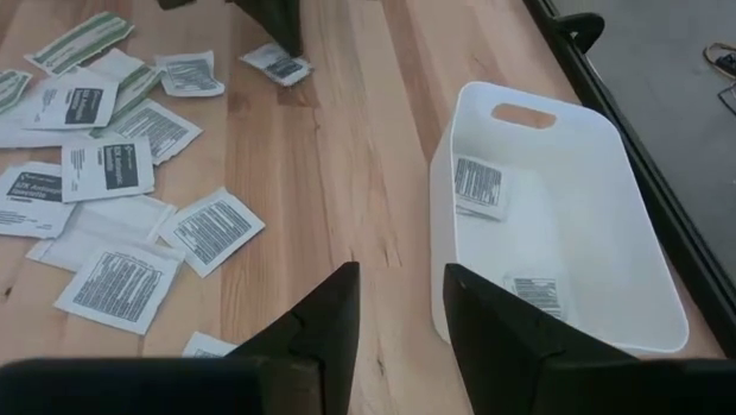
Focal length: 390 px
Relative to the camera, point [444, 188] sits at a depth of 28.9 cm.
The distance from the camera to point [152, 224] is 26.8 cm.
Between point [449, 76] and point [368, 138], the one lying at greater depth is point [449, 76].
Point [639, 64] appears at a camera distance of 240.8 cm.
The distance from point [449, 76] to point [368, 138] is 14.2 cm.
